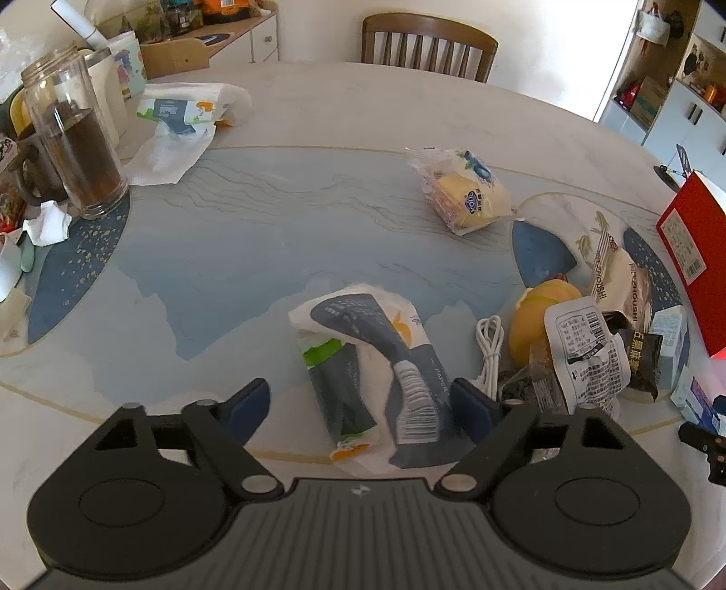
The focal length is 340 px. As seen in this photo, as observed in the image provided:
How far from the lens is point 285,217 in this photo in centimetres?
26.9

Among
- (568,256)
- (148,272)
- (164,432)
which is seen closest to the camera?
(164,432)

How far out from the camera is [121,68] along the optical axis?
37.4 centimetres

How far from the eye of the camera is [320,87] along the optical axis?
42.5 centimetres

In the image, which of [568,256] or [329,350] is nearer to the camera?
[329,350]

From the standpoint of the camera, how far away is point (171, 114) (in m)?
0.281

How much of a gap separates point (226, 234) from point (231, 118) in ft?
0.618

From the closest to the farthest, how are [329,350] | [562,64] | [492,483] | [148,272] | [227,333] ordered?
[492,483], [329,350], [227,333], [148,272], [562,64]

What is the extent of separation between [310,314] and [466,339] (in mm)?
117

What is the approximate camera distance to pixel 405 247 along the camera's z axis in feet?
0.854

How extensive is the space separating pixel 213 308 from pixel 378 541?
0.673 ft

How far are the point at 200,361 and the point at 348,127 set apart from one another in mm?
303

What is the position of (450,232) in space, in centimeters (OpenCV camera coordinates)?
(7.5, -5.8, 27.3)

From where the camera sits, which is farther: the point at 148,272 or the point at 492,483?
the point at 148,272

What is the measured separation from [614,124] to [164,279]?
11.096 ft

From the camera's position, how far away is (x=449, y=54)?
0.933 m

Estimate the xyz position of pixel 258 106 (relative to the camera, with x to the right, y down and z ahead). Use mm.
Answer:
(-134, -259, 383)

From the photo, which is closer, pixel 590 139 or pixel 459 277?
pixel 459 277

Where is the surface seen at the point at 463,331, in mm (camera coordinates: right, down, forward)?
(70, 20, 223)

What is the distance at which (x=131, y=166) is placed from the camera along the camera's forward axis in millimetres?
300

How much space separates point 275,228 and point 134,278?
0.124 metres

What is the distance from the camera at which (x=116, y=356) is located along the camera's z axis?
0.191 metres

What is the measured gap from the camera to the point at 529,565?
0.035 m
